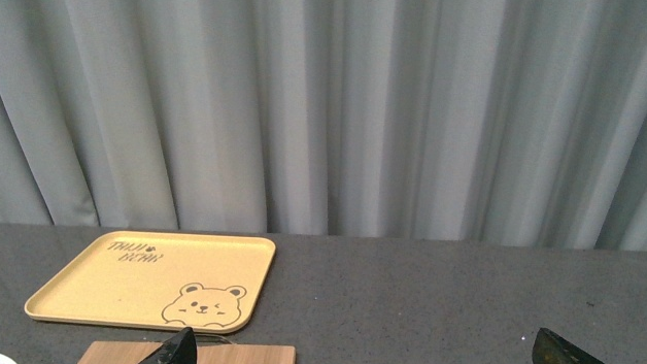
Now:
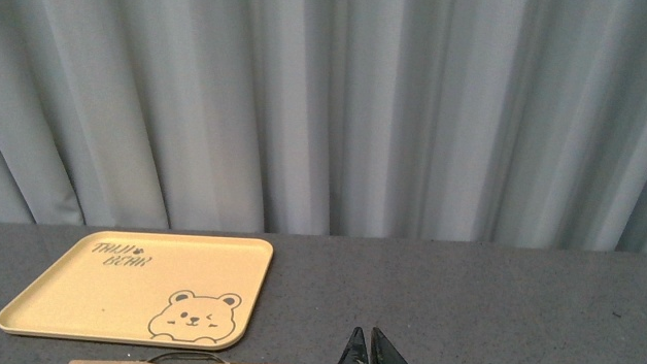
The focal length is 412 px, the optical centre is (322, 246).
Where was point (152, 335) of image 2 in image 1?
[166, 321]
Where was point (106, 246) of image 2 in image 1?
[121, 245]
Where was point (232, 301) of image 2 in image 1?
[238, 292]
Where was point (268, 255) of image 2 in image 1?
[270, 252]
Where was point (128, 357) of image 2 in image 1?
[144, 339]
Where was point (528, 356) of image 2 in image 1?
[507, 339]
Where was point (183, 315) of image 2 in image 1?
[194, 304]
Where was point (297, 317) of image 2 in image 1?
[297, 306]
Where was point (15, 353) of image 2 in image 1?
[42, 337]
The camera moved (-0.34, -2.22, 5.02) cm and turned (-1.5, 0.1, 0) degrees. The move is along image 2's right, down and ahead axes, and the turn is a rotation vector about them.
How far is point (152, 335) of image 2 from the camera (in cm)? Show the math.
Same point in image 1: (166, 321)
Lens distortion: small
Corrected for the turn = (166, 321) rotated by (1.5, -0.1, 0) degrees = (166, 310)
Parallax in y = 310 - 335 = -25 px
Pixels from centre = 310 - 246 = 64 px
Depth = (focal length * move down - pixels from centre * move ahead) / parallax = (412 * (-2.22) - 64 * 5.02) / (-25) = (-914.64 - 321.28) / (-25) = -1235.92 / (-25) = 49.4 cm
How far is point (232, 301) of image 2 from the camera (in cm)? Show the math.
Same point in image 1: (238, 292)
Lens distortion: small
Corrected for the turn = (238, 292) rotated by (1.5, -0.1, 0) degrees = (237, 281)
Parallax in y = 281 - 301 = -20 px
Pixels from centre = 281 - 246 = 35 px
Depth = (focal length * move down - pixels from centre * move ahead) / parallax = (412 * (-2.22) - 35 * 5.02) / (-20) = (-914.64 - 175.7) / (-20) = -1090.34 / (-20) = 54.5 cm
